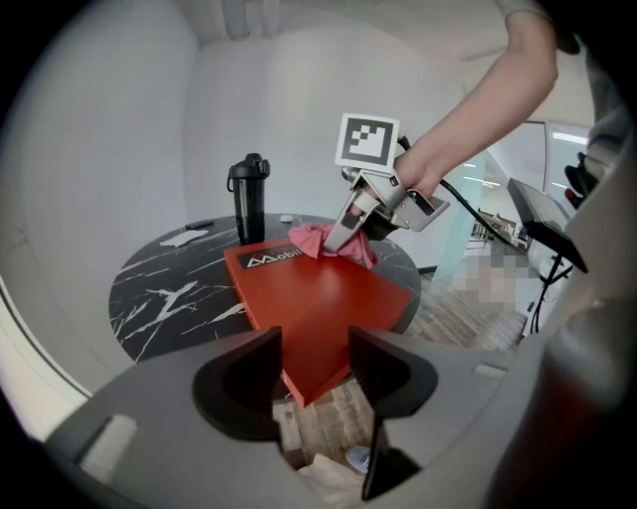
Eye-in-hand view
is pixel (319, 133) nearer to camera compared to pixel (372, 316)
No.

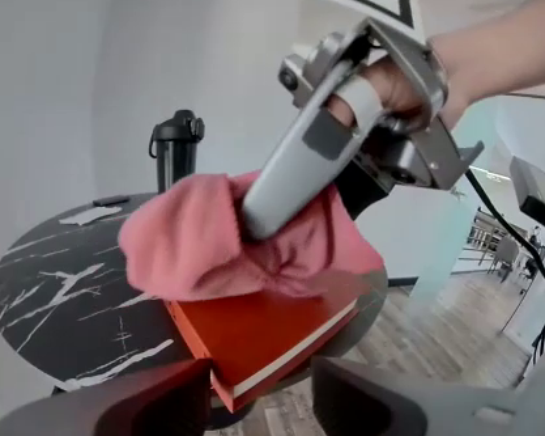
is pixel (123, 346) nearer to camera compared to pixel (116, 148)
Yes.

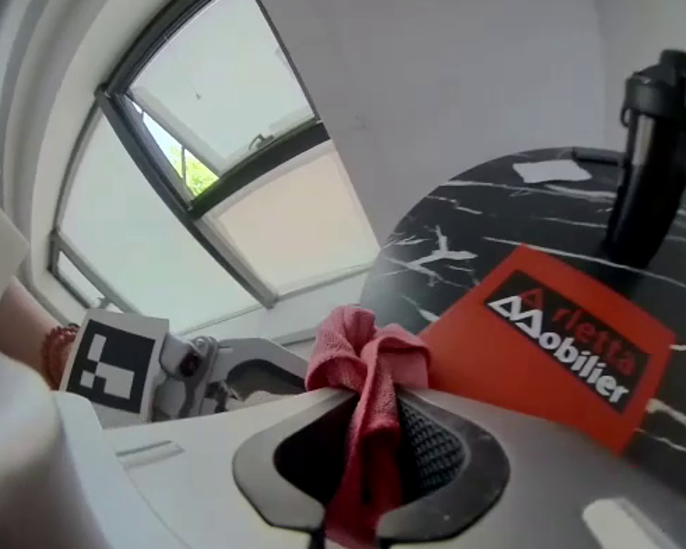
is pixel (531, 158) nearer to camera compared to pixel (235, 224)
Yes.

